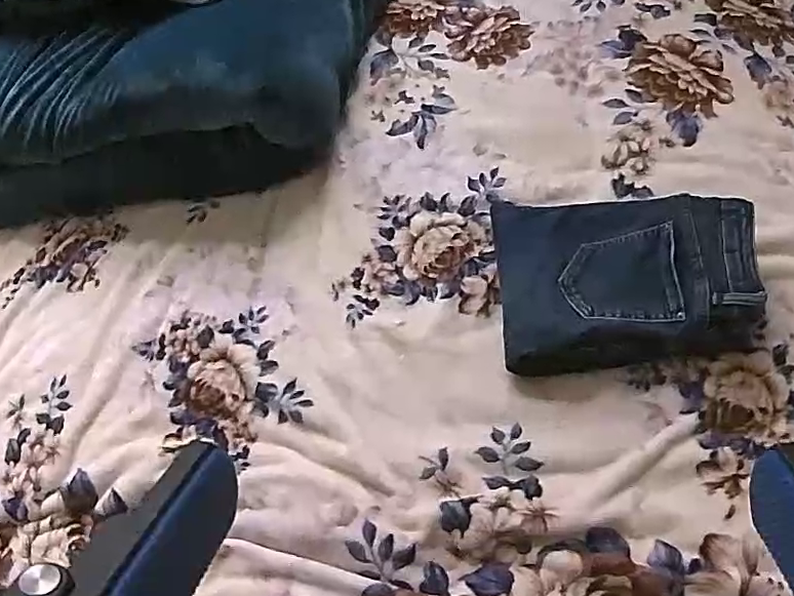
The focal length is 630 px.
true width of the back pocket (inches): 5
